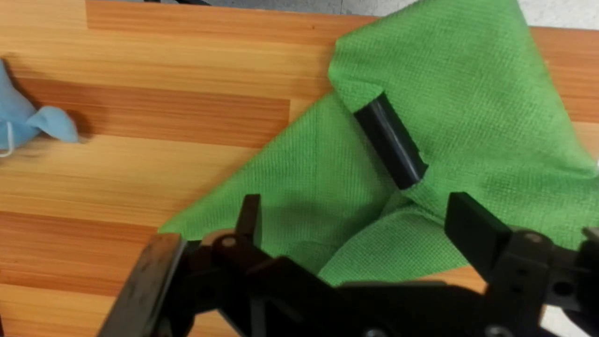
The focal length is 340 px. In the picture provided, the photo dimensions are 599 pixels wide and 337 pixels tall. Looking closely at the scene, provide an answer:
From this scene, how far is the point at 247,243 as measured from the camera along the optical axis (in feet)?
0.370

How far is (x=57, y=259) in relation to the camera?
26.0 cm

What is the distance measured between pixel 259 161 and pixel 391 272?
103 mm

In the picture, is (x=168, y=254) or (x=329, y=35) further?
(x=329, y=35)

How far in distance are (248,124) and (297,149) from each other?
3.5 centimetres

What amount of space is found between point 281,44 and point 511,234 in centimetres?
14.9

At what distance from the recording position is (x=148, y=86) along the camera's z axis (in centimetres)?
21.3

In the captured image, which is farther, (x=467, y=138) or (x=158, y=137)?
(x=158, y=137)

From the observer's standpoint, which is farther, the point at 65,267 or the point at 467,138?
the point at 65,267

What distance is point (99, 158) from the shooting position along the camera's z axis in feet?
0.758

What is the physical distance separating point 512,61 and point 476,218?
8.2 centimetres

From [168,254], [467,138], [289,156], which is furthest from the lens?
[289,156]

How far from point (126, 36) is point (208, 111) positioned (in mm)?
64

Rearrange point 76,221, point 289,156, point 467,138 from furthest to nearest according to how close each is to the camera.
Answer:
point 76,221 > point 289,156 > point 467,138

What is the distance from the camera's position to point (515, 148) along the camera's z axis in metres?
0.178

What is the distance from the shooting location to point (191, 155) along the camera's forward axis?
0.224 metres

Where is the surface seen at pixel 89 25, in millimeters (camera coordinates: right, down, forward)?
(-125, -86, 205)

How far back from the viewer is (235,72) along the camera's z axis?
0.205 m

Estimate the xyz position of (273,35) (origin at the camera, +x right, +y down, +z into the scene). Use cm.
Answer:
(-1.5, -7.7, 19.7)

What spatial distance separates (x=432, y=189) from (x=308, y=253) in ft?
0.283

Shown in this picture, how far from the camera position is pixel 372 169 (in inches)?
8.10

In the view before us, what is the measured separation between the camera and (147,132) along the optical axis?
0.222 meters

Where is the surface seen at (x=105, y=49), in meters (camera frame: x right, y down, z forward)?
(-0.118, -0.073, 0.208)
